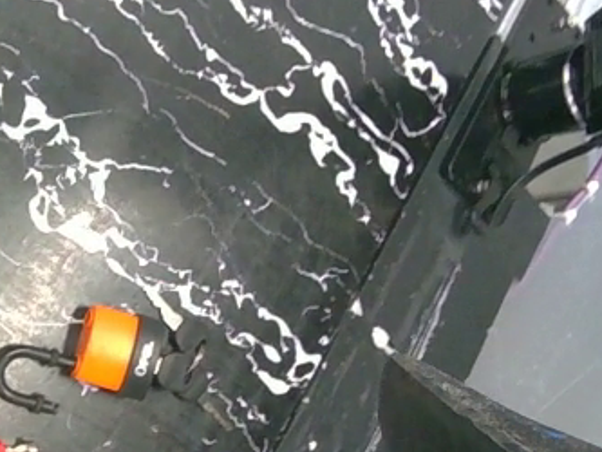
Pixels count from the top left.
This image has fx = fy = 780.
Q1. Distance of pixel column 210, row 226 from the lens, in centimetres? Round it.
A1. 48

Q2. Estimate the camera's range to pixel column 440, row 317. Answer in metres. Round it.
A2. 0.59

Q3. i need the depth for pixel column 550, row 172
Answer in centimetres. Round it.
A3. 68

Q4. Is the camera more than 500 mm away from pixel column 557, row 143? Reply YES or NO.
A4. YES

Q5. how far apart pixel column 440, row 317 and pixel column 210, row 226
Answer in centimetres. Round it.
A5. 20

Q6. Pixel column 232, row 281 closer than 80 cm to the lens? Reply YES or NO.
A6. YES

